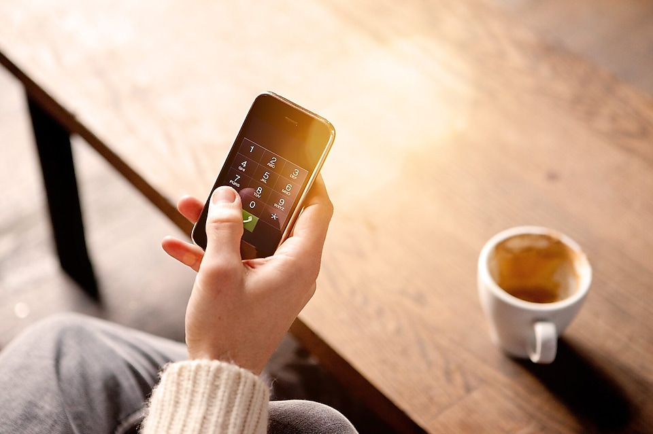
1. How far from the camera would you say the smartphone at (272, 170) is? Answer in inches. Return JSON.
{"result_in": 27.3}
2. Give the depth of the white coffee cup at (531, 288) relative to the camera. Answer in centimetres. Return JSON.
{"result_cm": 70.4}
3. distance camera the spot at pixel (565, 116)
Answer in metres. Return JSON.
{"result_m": 0.854}
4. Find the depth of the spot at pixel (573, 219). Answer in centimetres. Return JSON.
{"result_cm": 77.6}
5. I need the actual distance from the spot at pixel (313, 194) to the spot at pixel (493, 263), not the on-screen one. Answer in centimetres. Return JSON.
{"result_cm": 13.4}
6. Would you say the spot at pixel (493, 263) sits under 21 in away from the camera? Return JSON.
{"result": false}
